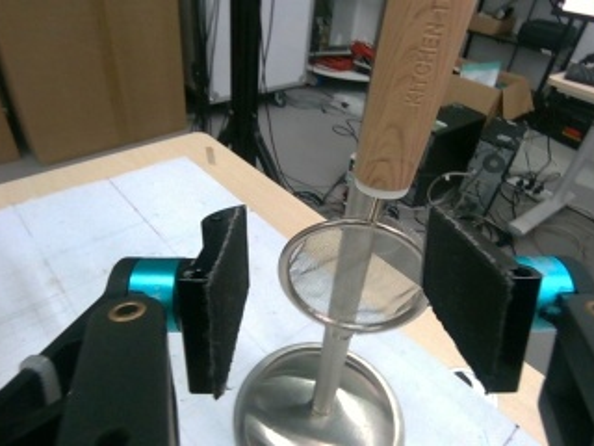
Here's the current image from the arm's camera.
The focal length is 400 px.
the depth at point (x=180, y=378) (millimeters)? Roughly 369mm from the viewpoint.
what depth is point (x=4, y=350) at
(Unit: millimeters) The depth is 376mm.
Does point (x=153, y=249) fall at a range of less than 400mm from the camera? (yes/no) no
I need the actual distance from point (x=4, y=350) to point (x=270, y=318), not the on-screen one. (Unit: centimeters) Straight line: 25.3cm.
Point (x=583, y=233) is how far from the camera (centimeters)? Approximately 172.0cm.
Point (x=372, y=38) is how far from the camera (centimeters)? About 288.1cm.
